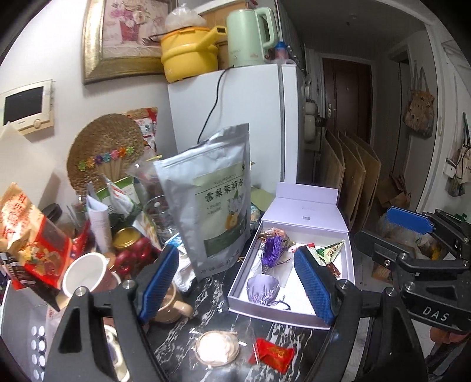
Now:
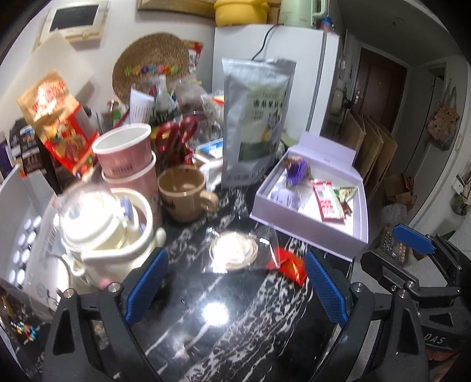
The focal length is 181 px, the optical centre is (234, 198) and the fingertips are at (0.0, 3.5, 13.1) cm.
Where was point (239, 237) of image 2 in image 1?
[220, 336]
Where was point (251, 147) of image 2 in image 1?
[217, 240]
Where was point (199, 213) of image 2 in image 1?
[179, 317]
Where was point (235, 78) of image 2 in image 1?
[175, 181]
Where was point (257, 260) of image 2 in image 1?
[239, 356]
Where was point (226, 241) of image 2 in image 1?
[208, 341]
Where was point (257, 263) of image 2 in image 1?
[240, 359]
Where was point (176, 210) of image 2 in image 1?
[156, 319]
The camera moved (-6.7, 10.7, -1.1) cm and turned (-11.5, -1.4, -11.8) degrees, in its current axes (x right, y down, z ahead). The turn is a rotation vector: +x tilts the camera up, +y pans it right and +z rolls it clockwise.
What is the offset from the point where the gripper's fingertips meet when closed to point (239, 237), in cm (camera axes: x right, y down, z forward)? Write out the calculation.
Match in image 1: (220, 336)
Lens distortion: too large to triangulate
Depth ≈ 28.7 cm
Right of the camera = (x - centre x) * depth / focal length = (239 - 234) * 28.7 / 181 = 0.8 cm
Down from the camera = (y - centre y) * depth / focal length = (237 - 198) * 28.7 / 181 = 6.2 cm
Offset = (right, down, depth) - fingertips = (0.8, 6.2, 28.7) - (0.0, 3.5, 13.1) = (0.8, 2.7, 15.6) cm
Between the fingers? no
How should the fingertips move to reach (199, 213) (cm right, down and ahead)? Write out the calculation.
Match in image 1: (179, 317)
Lens distortion: too large to triangulate
Depth ≈ 32.1 cm
Right of the camera = (x - centre x) * depth / focal length = (199 - 234) * 32.1 / 181 = -6.2 cm
Down from the camera = (y - centre y) * depth / focal length = (213 - 198) * 32.1 / 181 = 2.7 cm
Offset = (right, down, depth) - fingertips = (-6.2, 2.7, 32.1) - (0.0, 3.5, 13.1) = (-6.2, -0.8, 19.0) cm
Between the fingers? no
